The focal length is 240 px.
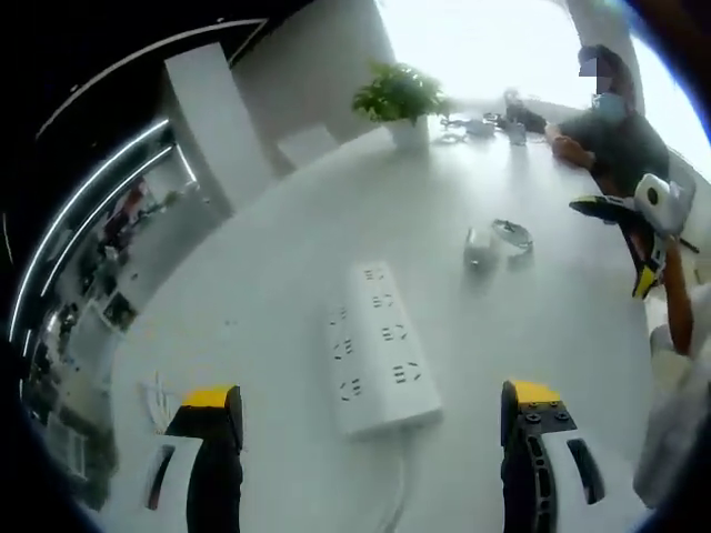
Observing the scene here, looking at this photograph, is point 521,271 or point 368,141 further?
point 368,141

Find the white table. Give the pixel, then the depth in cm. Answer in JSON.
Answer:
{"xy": [267, 278], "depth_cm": 40.8}

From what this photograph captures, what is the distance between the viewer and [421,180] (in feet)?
1.711

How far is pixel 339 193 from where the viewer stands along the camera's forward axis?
0.599 m

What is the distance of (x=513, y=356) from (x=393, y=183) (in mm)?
481

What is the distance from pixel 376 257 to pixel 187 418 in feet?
1.065

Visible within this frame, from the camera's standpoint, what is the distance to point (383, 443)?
171 millimetres

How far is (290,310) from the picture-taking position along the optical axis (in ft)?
1.081

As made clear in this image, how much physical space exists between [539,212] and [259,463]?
0.553 m

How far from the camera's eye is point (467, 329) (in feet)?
0.757

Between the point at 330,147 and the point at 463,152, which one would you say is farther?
the point at 330,147

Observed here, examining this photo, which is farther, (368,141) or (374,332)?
(368,141)

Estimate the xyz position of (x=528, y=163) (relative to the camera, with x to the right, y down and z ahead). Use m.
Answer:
(0.453, -0.311, 0.475)

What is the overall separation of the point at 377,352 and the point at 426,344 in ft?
0.188

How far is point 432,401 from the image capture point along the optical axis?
17.1 centimetres

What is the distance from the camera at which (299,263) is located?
1.340ft

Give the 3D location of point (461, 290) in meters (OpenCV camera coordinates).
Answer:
(0.118, 0.017, 0.268)

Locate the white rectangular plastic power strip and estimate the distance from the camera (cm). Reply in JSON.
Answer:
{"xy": [374, 345], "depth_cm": 21.6}

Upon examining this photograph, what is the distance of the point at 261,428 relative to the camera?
0.205m
